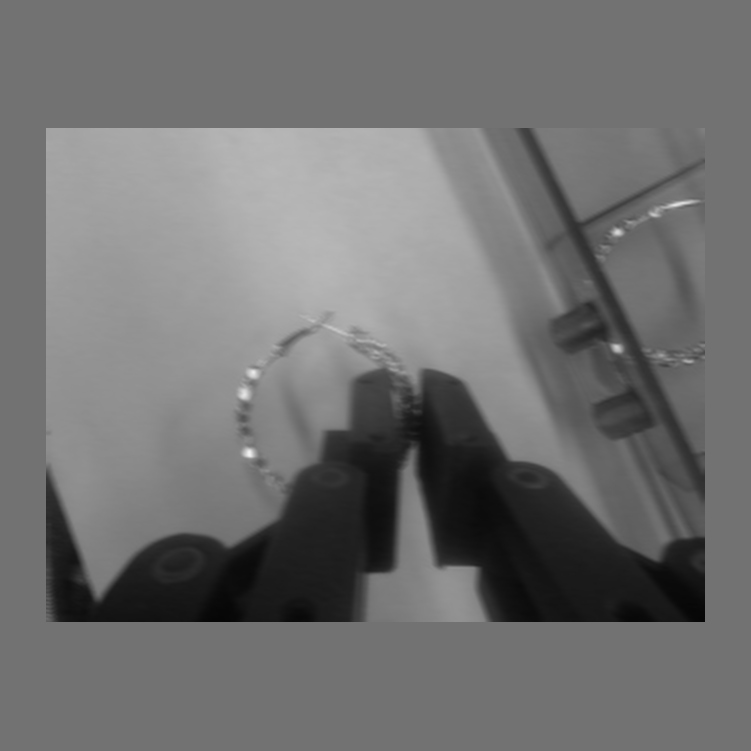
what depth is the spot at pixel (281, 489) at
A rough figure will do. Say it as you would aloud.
thirteen centimetres
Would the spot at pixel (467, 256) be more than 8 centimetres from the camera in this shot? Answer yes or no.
yes
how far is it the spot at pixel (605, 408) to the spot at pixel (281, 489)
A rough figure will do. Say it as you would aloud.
nine centimetres
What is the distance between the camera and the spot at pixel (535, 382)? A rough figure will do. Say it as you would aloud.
thirteen centimetres
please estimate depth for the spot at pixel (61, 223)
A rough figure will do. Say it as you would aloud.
twelve centimetres
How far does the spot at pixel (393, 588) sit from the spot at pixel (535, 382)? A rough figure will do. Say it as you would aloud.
seven centimetres
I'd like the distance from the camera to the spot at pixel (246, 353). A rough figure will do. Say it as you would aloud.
thirteen centimetres
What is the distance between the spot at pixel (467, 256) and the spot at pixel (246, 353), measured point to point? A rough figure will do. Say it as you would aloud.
seven centimetres
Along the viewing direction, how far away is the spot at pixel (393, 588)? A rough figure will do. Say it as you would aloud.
thirteen centimetres
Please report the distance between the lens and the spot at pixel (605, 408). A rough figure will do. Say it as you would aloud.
twelve centimetres
